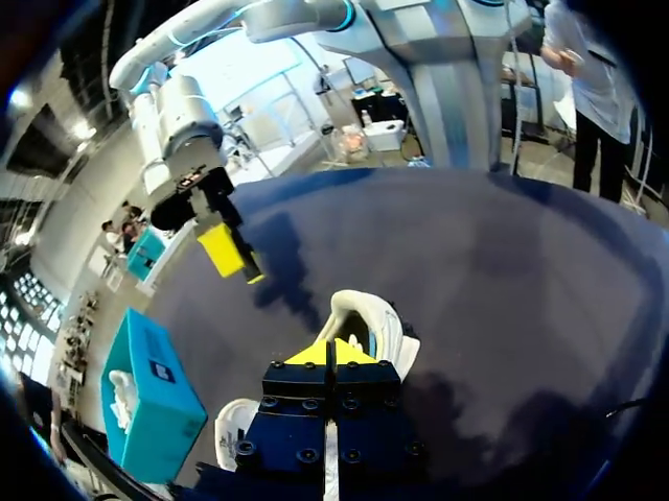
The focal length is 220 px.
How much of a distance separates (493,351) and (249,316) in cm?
39.2

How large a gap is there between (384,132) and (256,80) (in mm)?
1295

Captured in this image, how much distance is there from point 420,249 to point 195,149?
336 mm

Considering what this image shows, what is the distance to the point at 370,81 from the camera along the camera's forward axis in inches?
81.25

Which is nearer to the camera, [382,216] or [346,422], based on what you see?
[346,422]

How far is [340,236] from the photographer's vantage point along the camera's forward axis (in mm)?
408

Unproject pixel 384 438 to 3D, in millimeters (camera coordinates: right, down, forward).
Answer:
(15, 55, 48)

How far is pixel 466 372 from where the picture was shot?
18.8 centimetres

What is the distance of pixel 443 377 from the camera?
198 mm

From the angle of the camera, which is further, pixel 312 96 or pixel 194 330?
pixel 312 96

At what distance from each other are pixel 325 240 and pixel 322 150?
272.1 cm

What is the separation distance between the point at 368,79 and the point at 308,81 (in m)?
1.089

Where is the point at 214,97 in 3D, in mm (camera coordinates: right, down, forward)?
(-959, -1292, 1265)

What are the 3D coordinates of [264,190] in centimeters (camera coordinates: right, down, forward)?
(-23.4, -22.6, 71.8)

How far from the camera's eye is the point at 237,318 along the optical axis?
39.2cm

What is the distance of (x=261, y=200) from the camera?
669 mm

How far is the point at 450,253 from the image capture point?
289 mm

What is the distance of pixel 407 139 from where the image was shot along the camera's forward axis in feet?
6.552

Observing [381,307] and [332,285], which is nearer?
[381,307]

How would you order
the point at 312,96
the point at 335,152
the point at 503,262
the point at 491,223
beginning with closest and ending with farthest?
the point at 503,262 < the point at 491,223 < the point at 335,152 < the point at 312,96

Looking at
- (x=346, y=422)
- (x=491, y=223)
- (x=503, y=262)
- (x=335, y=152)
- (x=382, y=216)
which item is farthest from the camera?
(x=335, y=152)

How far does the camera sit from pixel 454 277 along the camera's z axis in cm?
26.6

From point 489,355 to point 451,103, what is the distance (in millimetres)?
647
